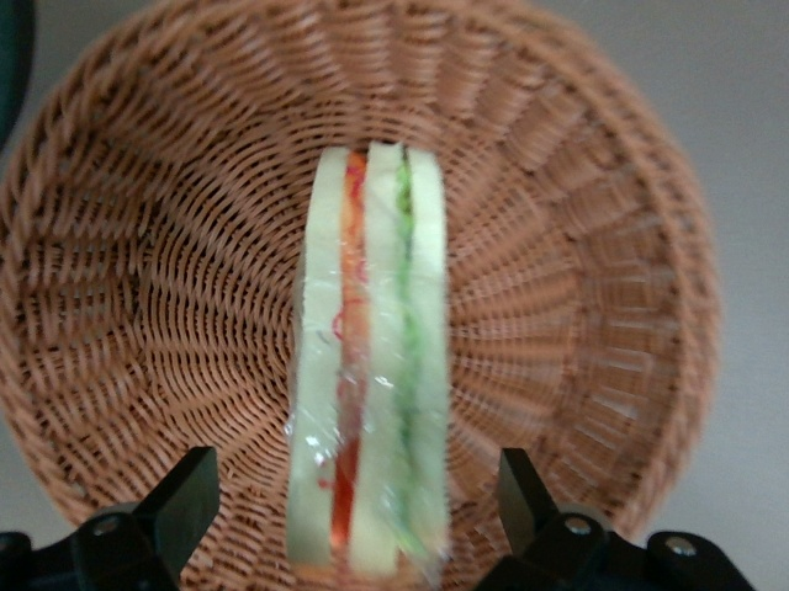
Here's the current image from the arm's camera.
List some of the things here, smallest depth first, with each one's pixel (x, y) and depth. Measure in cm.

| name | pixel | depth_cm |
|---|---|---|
| wrapped sandwich | [367, 486] | 14.2 |
| brown wicker basket | [153, 212] | 22.2 |

